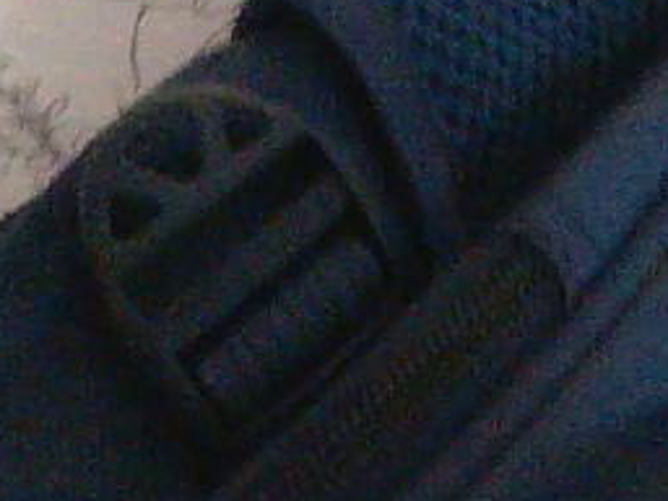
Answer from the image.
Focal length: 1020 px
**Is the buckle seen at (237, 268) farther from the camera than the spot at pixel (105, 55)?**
Nope.

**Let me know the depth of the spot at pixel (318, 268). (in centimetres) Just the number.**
11.1

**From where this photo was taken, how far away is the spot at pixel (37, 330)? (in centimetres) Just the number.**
11.0

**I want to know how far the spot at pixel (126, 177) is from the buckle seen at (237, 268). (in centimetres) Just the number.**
1.5

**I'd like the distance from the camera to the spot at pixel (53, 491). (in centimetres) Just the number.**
10.4

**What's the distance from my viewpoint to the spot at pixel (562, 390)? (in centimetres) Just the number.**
10.5

